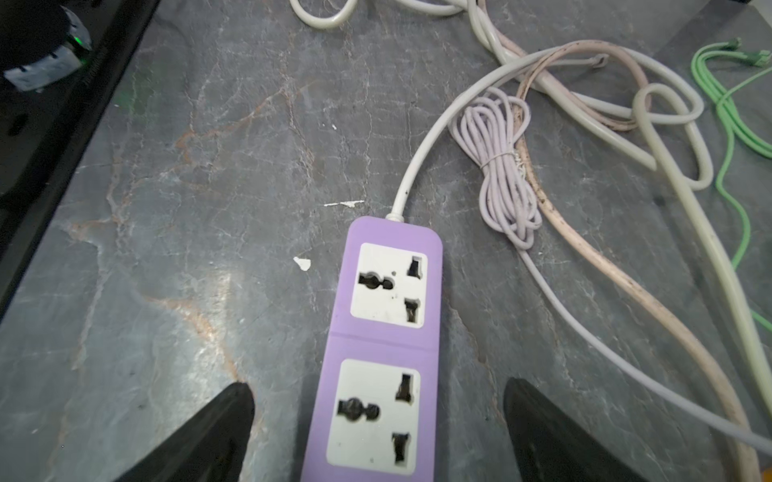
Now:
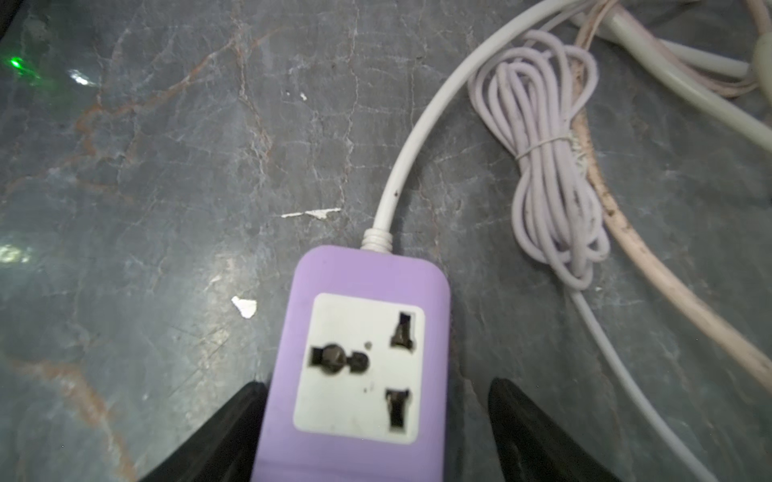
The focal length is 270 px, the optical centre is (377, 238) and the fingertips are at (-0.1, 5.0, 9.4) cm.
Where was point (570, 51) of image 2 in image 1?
[512, 100]
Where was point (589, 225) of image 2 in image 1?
[527, 206]
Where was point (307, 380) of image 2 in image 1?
[358, 290]
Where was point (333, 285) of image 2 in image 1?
[371, 238]
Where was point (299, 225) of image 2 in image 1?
[336, 211]
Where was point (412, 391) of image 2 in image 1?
[420, 299]
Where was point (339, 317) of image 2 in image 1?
[375, 257]
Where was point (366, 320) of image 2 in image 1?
[392, 259]
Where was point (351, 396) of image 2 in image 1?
[384, 300]
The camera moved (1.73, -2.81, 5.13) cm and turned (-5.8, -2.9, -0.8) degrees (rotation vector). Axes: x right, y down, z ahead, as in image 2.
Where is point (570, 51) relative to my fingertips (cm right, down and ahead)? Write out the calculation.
Match in image 1: (512, 100)
Lens distortion: small
Corrected for the turn = (512, 100) rotated by (5.8, 2.9, 0.8) degrees = (541, 61)
Parallax in x = 541 − 570 = -29 px
Pixels from centre = 541 − 377 = 164 px
Depth = (focal length × move right − pixels from centre × move ahead) / parallax = (270 × 1.73 − 164 × 5.13) / (-29) = (467.1 − 841.32) / (-29) = -374.22 / (-29) = 12.9 cm
Right of the camera ≈ 9.3 cm
Down from the camera ≈ -8.4 cm
Offset = (right, down, depth) − fingertips = (9.3, -8.4, 12.9) − (-0.1, 5.0, 9.4) = (9.4, -13.4, 3.5) cm
Between the fingers? no
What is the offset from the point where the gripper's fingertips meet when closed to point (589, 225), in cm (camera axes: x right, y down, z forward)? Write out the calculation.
Match in image 1: (527, 206)
Lens distortion: small
Corrected for the turn = (527, 206) rotated by (5.8, 2.9, 0.8) degrees = (549, 179)
Parallax in y = 179 − 225 = -46 px
Pixels from centre = 179 − 238 = -59 px
Depth = (focal length × move down − pixels from centre × move ahead) / parallax = (270 × (-2.81) − (-59) × 5.13) / (-46) = (-758.7 − (-302.67)) / (-46) = -456.03 / (-46) = 9.9 cm
Right of the camera = (x − centre x) × depth / focal length = (589 − 377) × 9.9 / 270 = 7.8 cm
Down from the camera = (y − centre y) × depth / focal length = (225 − 238) × 9.9 / 270 = -0.5 cm
Offset = (right, down, depth) − fingertips = (7.8, -0.5, 9.9) − (-0.1, 5.0, 9.4) = (7.9, -5.5, 0.5) cm
Between the fingers? no
